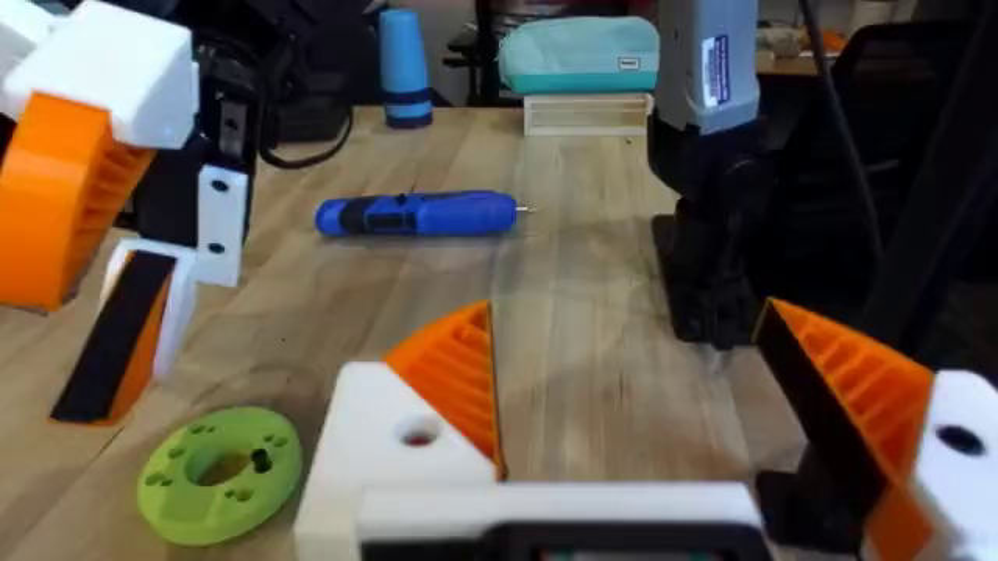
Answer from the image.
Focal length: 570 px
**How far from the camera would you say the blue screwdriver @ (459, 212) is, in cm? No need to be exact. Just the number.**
56

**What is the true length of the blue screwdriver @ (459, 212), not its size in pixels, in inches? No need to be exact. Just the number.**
8

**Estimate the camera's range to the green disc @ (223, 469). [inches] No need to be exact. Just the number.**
14

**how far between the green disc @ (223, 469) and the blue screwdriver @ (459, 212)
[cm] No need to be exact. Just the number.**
31

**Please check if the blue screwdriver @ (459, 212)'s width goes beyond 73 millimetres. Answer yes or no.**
no

